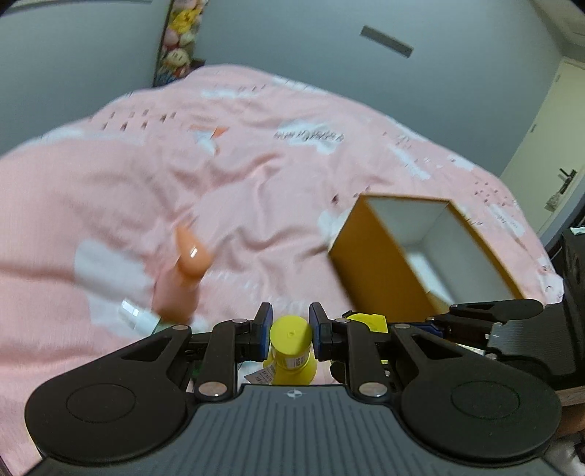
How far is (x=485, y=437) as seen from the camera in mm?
36

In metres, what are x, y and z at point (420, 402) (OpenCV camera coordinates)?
(0.030, 0.037, 0.052)

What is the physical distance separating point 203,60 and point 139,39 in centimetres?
63.4

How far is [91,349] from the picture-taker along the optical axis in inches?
5.35

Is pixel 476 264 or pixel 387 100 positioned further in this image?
pixel 387 100

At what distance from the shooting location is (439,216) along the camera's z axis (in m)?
0.452

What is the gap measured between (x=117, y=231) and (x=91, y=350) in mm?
125

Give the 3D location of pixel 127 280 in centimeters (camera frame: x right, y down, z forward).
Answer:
(-15.6, 3.3, 22.0)

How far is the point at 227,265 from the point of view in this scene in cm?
31.2

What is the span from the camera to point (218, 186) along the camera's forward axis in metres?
0.391

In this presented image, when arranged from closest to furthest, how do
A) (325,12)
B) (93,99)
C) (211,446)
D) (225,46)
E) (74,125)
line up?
(211,446)
(74,125)
(93,99)
(325,12)
(225,46)

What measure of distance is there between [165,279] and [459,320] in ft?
0.818

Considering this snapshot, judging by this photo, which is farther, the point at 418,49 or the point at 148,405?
the point at 418,49

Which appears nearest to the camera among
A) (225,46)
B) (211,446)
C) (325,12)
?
(211,446)

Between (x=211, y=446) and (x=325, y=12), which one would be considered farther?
(x=325, y=12)

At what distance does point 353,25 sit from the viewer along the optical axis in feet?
5.104

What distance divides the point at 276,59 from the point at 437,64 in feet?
4.375

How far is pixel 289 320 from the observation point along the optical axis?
12.8cm

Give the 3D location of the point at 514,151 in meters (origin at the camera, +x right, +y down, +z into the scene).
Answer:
(2.306, -0.979, 2.020)

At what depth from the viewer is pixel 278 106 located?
2.267 feet

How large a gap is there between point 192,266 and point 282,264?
5.77 inches

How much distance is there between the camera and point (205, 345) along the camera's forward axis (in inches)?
3.55

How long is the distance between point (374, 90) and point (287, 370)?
2.310 metres
